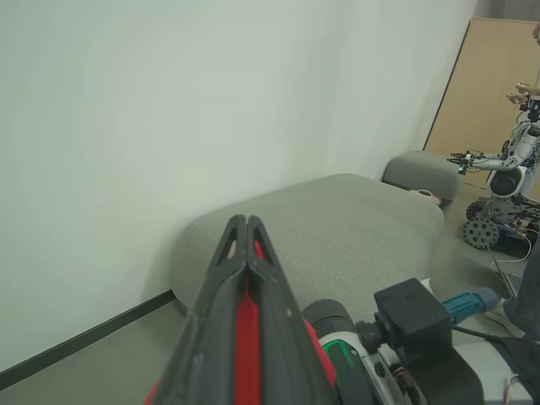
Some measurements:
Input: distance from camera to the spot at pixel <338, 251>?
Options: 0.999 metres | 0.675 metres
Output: 0.675 metres
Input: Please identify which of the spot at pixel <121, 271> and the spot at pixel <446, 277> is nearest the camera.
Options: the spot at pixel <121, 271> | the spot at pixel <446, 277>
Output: the spot at pixel <121, 271>
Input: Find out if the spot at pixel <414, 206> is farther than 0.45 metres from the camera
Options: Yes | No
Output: Yes
